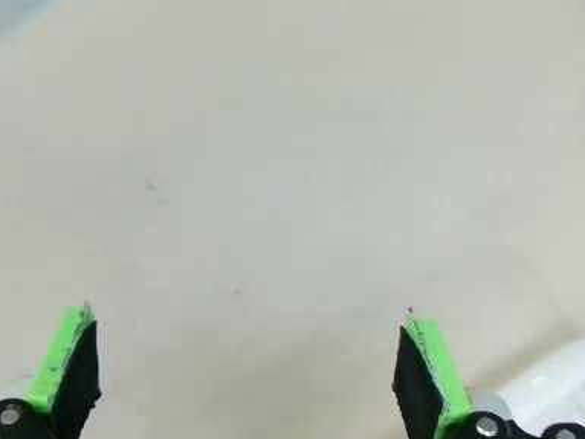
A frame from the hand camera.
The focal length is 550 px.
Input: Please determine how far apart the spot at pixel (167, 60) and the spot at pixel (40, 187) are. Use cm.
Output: 12.8
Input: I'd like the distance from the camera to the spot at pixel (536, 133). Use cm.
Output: 34.6
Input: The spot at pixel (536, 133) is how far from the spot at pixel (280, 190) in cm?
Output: 17.7
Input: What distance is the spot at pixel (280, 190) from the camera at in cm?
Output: 35.3
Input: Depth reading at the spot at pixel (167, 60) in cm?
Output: 36.7
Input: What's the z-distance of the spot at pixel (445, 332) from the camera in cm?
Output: 33.7
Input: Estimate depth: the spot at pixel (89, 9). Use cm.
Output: 37.5
